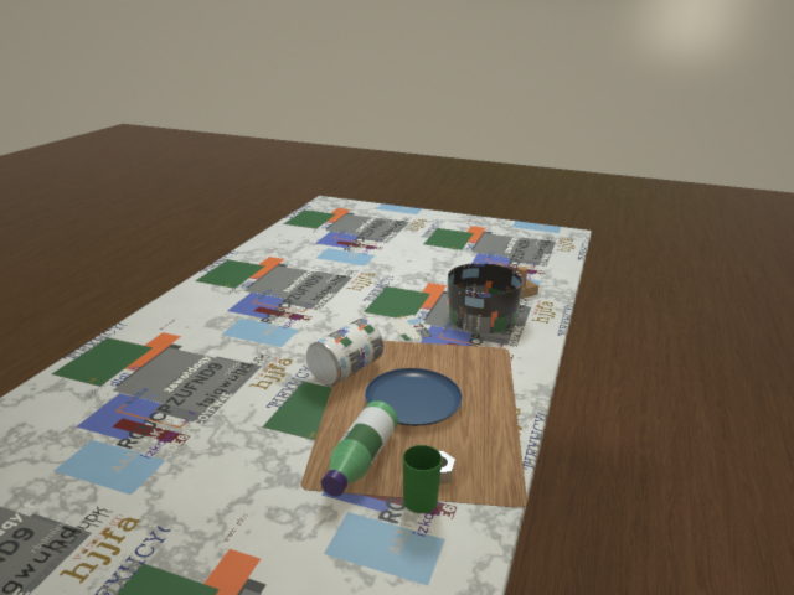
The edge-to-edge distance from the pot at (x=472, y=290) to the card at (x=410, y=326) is 5.4 cm.
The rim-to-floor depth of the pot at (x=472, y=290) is 8.1 cm.
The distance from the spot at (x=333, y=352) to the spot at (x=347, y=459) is 21.8 cm.
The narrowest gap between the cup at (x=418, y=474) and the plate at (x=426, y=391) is 11.5 cm.
